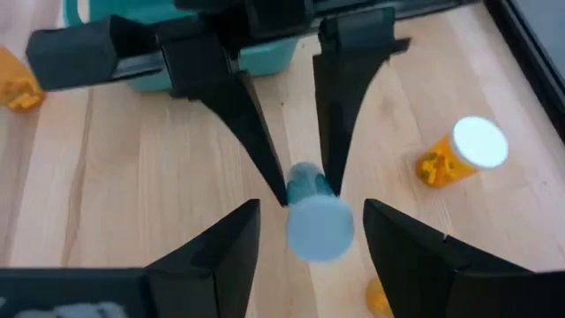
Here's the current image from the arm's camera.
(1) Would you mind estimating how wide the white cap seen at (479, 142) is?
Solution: The width across the white cap seen at (479, 142) works out to 4.6 centimeters.
